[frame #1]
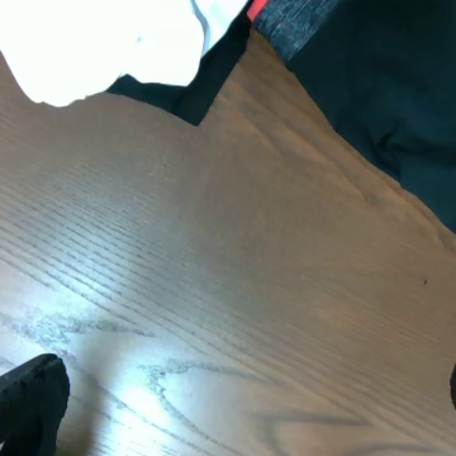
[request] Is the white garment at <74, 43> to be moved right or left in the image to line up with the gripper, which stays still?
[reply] Right
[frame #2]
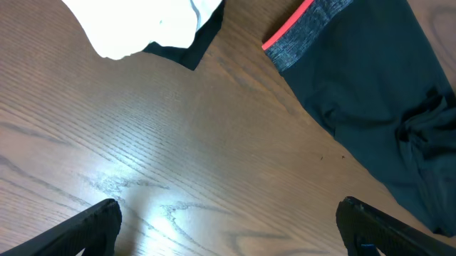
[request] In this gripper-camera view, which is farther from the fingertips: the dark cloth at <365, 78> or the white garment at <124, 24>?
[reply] The dark cloth
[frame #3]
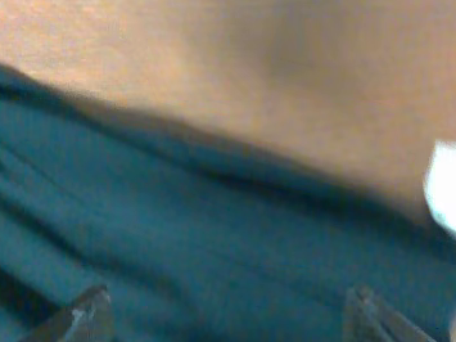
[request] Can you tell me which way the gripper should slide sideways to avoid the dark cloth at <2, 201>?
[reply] Right
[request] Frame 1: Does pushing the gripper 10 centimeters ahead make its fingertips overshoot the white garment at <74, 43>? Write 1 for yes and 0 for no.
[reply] 0
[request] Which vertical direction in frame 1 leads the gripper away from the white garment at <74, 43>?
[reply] Down
